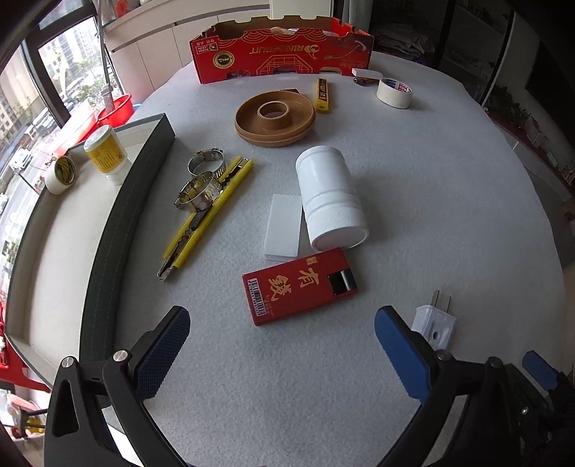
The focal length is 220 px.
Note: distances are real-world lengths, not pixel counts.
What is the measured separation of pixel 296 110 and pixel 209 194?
0.133m

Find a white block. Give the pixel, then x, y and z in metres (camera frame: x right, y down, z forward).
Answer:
(283,226), at (0.001, -0.013, 0.152)

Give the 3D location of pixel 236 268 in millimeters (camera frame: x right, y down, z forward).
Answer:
(-31, 16, 150)

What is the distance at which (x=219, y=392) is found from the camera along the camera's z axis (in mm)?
115

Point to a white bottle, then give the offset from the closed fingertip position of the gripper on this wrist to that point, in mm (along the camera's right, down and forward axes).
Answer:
(331, 197), offset (30, -64, -1)

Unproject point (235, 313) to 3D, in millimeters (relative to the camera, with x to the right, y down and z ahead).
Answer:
(-30, 44, 137)

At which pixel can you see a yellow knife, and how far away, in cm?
(205,219), 15.9 cm

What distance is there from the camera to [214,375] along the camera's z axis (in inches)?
4.71

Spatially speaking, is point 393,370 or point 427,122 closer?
point 393,370

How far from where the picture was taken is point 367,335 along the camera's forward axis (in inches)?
5.05

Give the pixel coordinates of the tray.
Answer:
(122, 222)

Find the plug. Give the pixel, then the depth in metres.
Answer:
[435, 323], 0.112 metres

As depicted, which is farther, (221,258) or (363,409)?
(221,258)

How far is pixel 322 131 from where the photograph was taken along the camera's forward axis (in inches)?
8.29

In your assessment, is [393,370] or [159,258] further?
[159,258]

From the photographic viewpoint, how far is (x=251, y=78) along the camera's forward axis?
28.2 centimetres

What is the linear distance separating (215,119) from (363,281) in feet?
0.782

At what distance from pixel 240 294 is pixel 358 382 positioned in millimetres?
98

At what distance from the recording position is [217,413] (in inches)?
4.25

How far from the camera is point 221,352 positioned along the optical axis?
0.414ft

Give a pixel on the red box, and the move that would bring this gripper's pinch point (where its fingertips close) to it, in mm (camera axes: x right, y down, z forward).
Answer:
(300, 285), offset (12, -10, 3)

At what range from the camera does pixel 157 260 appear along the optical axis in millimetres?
153

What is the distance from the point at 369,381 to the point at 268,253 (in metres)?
0.109
